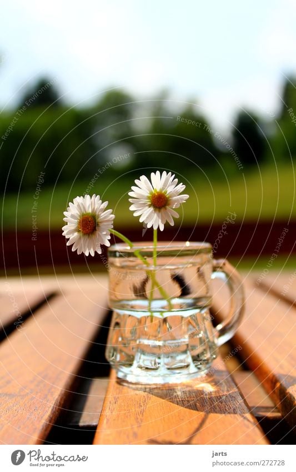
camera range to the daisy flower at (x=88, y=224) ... 294 mm
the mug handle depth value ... 330 mm
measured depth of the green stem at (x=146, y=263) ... 304 mm
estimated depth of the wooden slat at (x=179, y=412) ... 276 mm
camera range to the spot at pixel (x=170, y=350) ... 307 mm
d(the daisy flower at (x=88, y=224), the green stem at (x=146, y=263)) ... 28 mm
